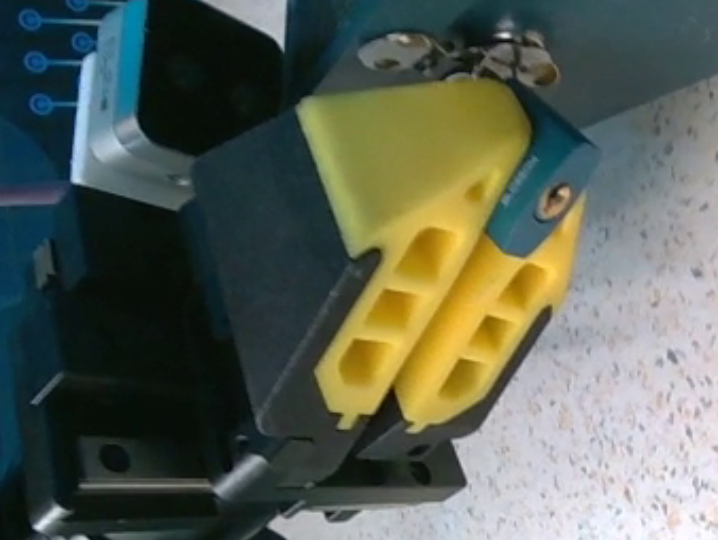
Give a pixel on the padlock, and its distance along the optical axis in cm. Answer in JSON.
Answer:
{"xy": [544, 196], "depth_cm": 14.4}

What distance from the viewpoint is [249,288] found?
154 millimetres

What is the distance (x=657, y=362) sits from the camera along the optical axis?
23.2cm

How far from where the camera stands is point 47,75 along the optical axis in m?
0.77

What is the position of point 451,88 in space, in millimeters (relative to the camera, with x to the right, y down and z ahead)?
(17, -32, 150)

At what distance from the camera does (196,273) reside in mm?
179

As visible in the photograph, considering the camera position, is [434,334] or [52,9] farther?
[52,9]

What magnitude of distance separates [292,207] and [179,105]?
71 millimetres

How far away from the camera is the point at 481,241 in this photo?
0.15 meters

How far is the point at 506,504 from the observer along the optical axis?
322 millimetres

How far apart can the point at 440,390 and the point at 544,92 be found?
0.219 feet

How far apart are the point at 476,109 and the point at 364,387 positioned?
5.4 cm

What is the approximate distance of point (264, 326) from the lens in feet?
0.49

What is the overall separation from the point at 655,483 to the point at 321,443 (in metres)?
0.13

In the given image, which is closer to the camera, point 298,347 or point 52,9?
point 298,347

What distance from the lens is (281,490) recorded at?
0.539 ft

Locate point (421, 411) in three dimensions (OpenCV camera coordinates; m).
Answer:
(0.013, 0.029, 0.168)

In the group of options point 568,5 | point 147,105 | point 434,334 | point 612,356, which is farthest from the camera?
point 612,356
